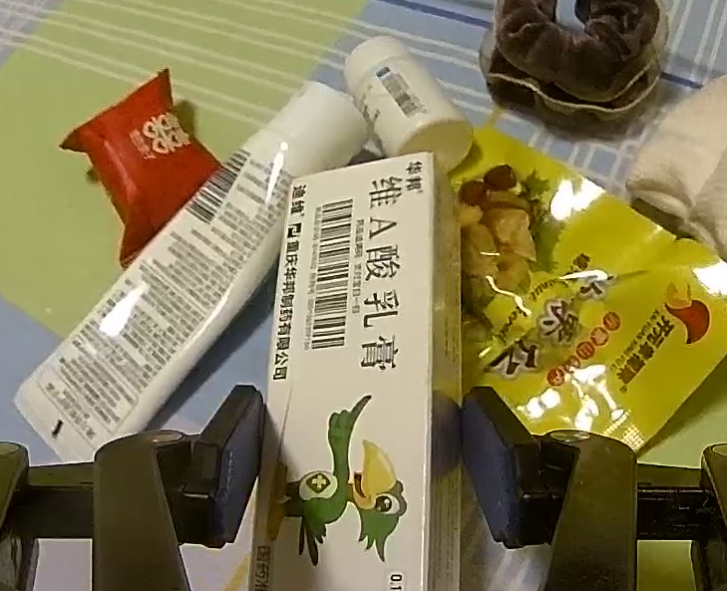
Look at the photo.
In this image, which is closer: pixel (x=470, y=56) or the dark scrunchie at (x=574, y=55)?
The dark scrunchie at (x=574, y=55).
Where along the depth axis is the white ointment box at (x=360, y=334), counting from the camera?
About 14.1 centimeters.
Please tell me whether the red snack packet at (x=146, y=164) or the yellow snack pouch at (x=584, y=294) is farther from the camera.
The red snack packet.
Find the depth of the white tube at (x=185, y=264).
About 22.0 centimeters.
